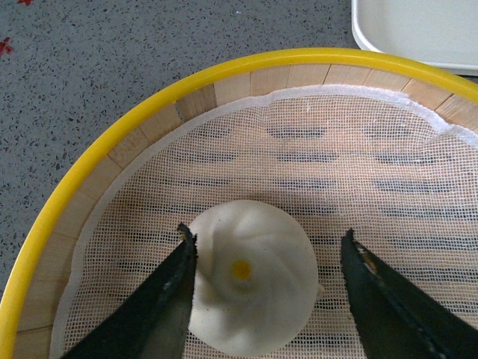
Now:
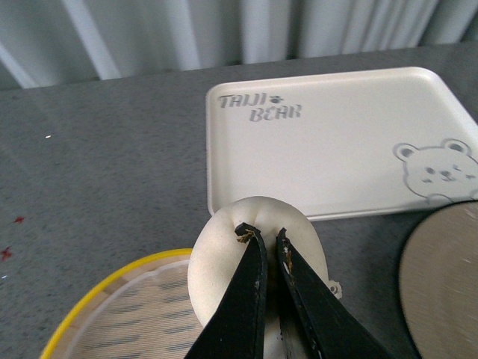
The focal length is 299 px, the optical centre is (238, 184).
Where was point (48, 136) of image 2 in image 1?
out of view
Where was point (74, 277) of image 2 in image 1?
[115, 99]
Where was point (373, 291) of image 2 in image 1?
out of view
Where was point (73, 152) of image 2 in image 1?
out of view
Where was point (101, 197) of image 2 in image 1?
out of view
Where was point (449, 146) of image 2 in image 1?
out of view
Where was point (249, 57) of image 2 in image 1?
out of view
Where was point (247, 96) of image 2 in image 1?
out of view
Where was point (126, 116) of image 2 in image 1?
out of view
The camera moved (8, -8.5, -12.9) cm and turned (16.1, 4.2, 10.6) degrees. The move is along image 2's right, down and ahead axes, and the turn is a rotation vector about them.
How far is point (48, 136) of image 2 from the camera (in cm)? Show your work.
In image 1: out of view, so can't triangulate
Depth ≈ 45.7 cm
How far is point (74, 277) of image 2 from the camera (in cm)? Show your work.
In image 1: (115, 99)
Lens distortion: small
Without the rotation = (115, 99) rotated by (-16.1, -4.2, -10.6) degrees = (87, 209)
Disparity in y = 209 - 277 = -68 px
Pixels from centre = 209 - 184 = 25 px
Depth = (focal length × move down - pixels from centre × move ahead) / disparity = (299 × (-8.5) - 25 × (-12.9)) / (-68) = (-2541.5 - (-322.5)) / (-68) = -2219 / (-68) = 32.6 cm
